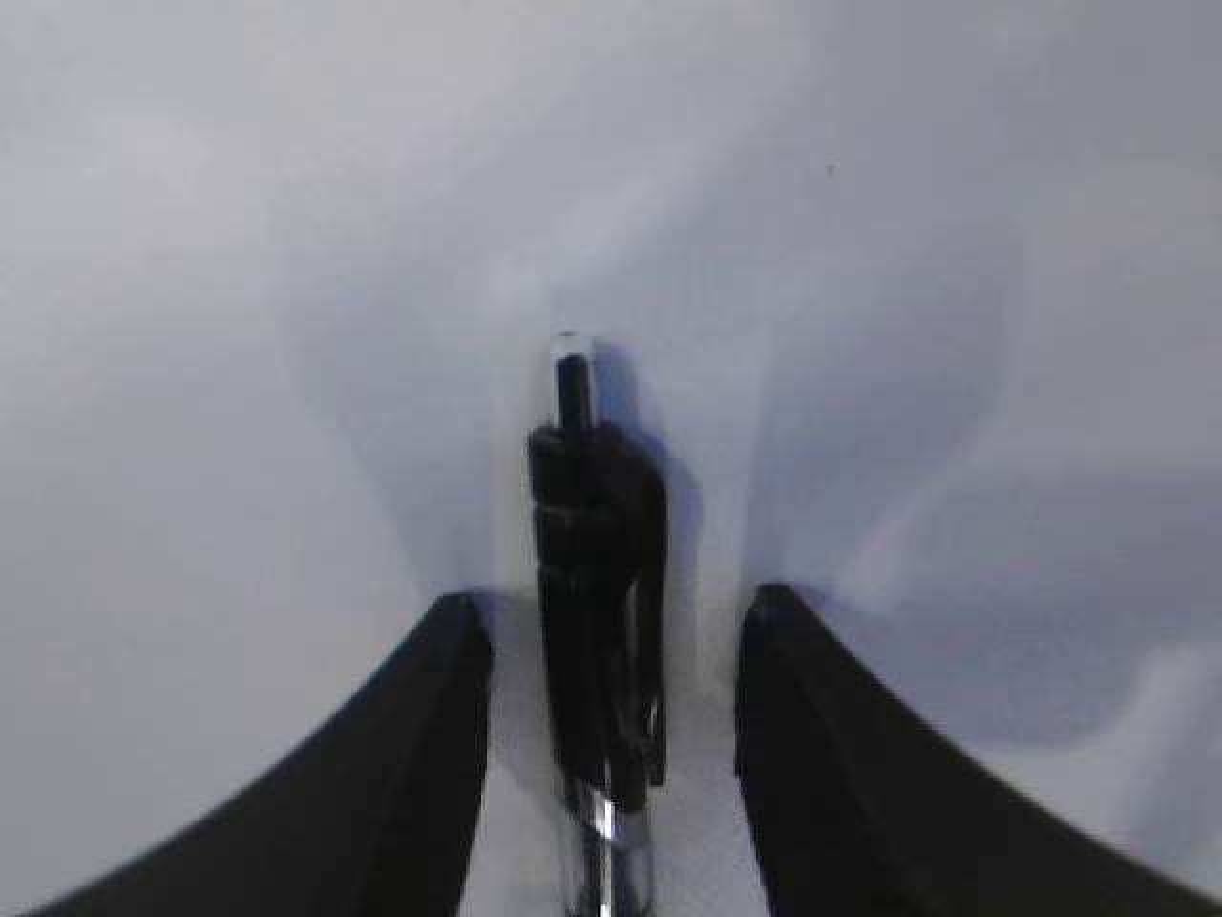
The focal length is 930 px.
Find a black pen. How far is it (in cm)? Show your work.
Location: (600, 495)
Edges: (543, 630), (661, 621)
Span in the image = √((661 − 543)² + (630 − 621)²) = 118 px
Physical span ≈ 1.4 cm
Depth = focal length × physical span / span in the image = 930 × 1.4 / 118 = 11.0 cm
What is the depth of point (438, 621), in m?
0.10
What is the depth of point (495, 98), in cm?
10.4
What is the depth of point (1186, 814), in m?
0.12
